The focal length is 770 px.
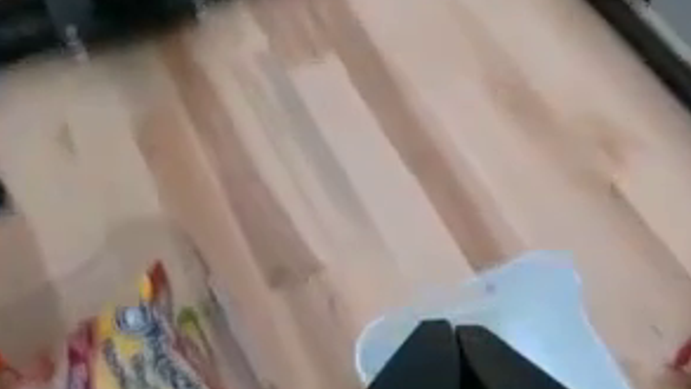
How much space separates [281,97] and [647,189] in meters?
0.293

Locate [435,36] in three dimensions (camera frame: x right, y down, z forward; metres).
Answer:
(0.078, -0.135, 0.661)

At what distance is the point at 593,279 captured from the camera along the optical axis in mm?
522

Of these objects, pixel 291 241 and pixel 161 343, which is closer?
pixel 161 343

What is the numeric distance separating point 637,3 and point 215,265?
16.67 inches

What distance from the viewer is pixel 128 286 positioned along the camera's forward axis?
1.739 feet

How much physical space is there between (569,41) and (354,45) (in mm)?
183

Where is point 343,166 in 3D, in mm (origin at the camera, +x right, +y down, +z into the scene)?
(-1, -21, 584)

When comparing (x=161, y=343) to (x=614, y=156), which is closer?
(x=161, y=343)

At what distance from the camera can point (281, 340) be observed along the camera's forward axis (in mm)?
503

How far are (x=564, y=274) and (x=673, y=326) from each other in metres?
0.118

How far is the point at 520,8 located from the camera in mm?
677

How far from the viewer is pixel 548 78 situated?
0.628 meters

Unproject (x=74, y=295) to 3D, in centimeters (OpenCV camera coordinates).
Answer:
(-18.3, 6.9, 52.6)

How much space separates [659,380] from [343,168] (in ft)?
0.876

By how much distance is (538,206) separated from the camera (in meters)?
0.557

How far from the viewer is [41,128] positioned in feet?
2.012

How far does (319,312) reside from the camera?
1.689 ft

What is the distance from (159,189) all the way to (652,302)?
36.1cm

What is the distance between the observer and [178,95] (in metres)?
0.629

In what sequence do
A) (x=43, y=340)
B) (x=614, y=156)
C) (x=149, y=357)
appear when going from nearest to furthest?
(x=149, y=357), (x=43, y=340), (x=614, y=156)

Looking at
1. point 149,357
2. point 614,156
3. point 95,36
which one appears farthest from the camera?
point 95,36

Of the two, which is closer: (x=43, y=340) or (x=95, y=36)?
(x=43, y=340)
